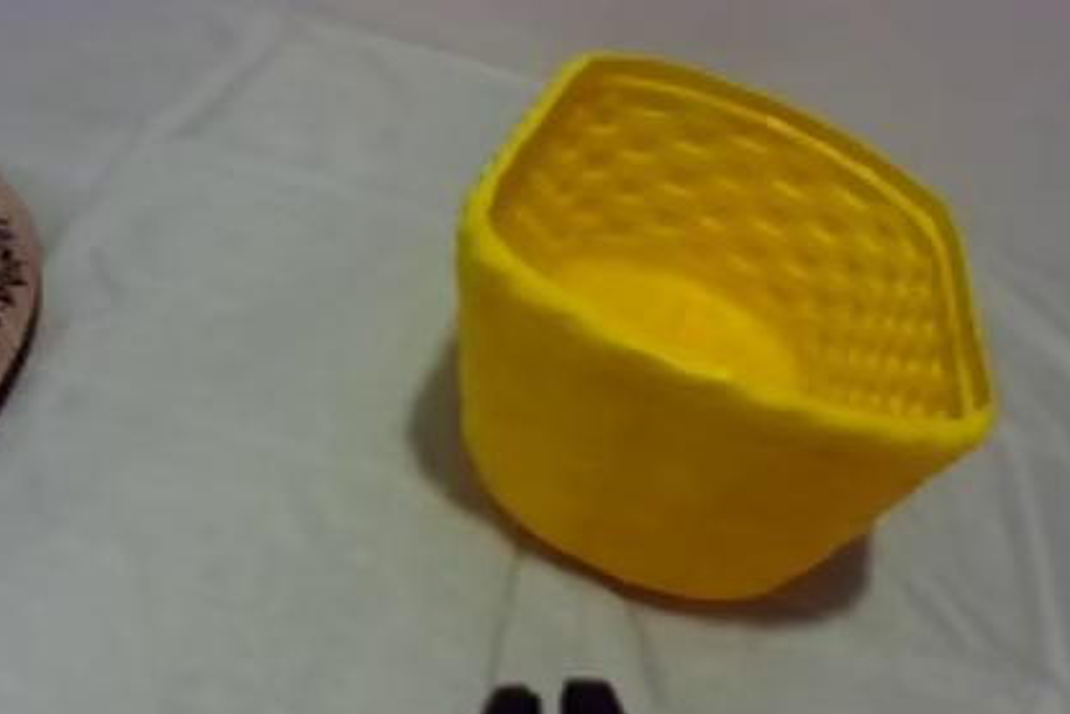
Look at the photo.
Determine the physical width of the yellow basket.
Something like 16.1 cm.
